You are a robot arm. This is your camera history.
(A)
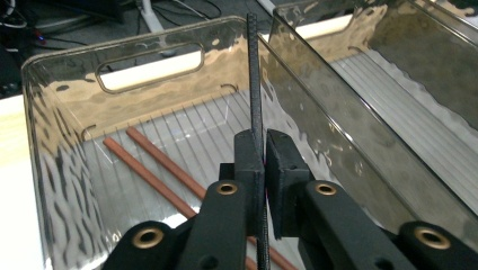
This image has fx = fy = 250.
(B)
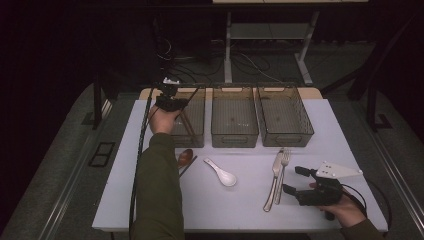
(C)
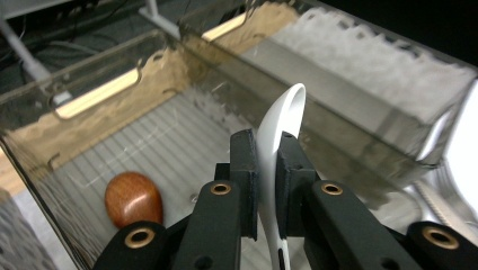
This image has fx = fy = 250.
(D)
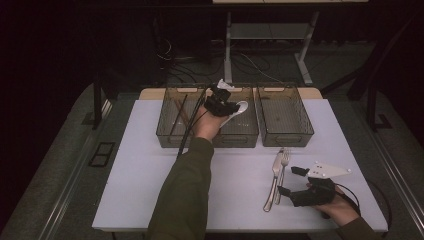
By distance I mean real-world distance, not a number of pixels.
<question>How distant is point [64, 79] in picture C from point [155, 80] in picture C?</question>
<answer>About 8.7 centimetres</answer>
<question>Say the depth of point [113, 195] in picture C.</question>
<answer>About 19.8 centimetres</answer>
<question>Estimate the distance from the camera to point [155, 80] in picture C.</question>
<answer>About 26.8 centimetres</answer>
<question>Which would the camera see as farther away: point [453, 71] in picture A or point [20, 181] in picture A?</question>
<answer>Point [453, 71] in picture A</answer>
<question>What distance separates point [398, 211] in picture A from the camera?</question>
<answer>About 12.7 centimetres</answer>
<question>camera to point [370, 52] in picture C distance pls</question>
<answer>About 28.5 centimetres</answer>
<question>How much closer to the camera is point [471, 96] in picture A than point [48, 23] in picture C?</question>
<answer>125.3 centimetres</answer>
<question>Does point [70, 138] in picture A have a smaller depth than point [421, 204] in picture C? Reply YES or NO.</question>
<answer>YES</answer>
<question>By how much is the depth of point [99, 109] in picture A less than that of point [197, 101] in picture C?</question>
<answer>7.2 centimetres</answer>
